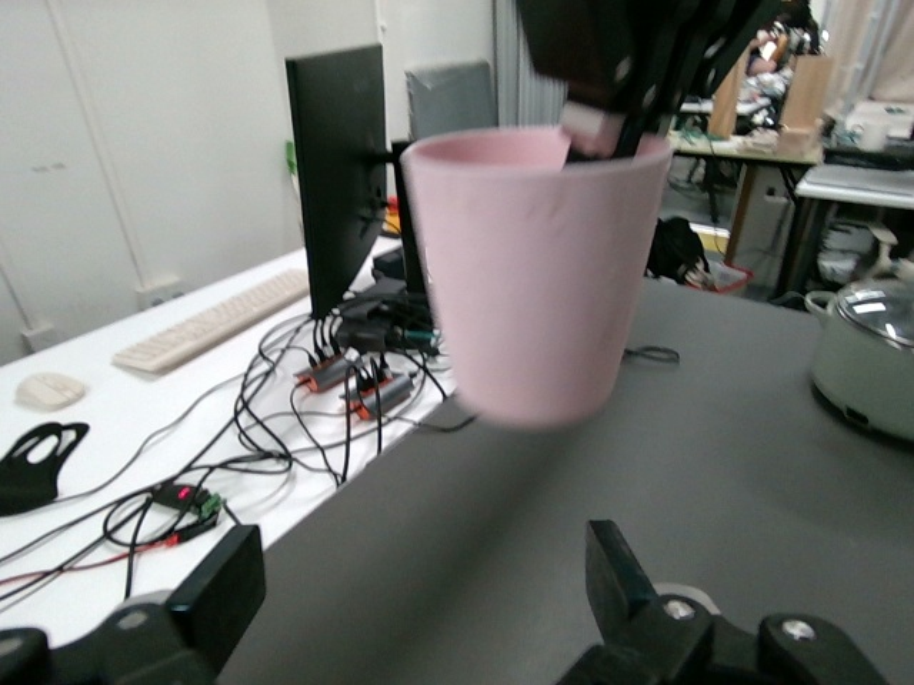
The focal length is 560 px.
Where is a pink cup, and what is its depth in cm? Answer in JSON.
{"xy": [534, 243], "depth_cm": 22.9}
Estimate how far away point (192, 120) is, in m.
2.106
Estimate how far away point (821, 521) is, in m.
0.605
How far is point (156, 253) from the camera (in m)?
2.134
